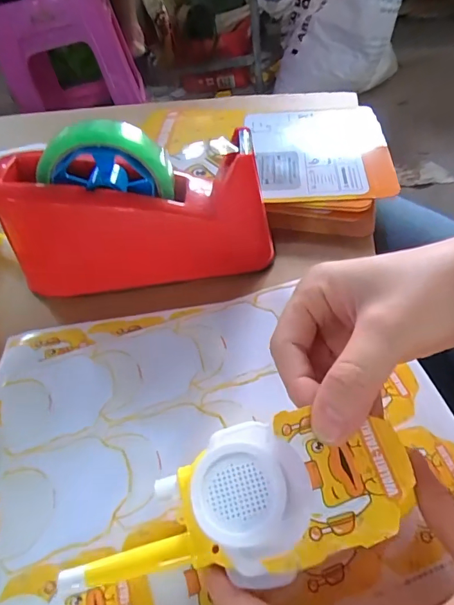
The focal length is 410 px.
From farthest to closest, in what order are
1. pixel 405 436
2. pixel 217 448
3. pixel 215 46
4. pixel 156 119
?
pixel 215 46, pixel 156 119, pixel 405 436, pixel 217 448

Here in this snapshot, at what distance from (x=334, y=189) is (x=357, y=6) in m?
1.063

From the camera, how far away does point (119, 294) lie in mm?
331

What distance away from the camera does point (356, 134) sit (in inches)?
17.32

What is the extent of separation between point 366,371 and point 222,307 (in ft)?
0.490

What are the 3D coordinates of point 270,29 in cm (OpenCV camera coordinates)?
(15.7, -98.7, 145.0)

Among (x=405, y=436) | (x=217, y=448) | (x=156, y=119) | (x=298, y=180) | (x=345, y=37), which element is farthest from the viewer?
(x=345, y=37)

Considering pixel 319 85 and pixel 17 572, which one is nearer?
pixel 17 572

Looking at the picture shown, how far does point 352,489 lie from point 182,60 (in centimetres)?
164.3

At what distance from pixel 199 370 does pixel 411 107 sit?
4.505 ft

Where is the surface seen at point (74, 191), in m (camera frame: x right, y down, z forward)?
(-0.106, -0.077, 0.280)

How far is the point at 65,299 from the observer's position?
1.091ft

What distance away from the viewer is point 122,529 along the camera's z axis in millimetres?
221

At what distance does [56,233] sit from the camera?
0.963 feet

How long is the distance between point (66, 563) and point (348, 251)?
275mm

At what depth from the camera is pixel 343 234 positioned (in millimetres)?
348

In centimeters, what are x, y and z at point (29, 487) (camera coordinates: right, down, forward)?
(-11.3, 10.6, 23.8)

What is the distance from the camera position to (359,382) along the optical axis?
17.3cm

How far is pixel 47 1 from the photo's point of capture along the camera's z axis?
87.7cm

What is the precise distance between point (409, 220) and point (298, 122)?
160 millimetres

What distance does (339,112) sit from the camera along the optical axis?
469 millimetres

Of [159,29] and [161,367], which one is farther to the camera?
[159,29]

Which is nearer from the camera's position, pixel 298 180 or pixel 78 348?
pixel 78 348
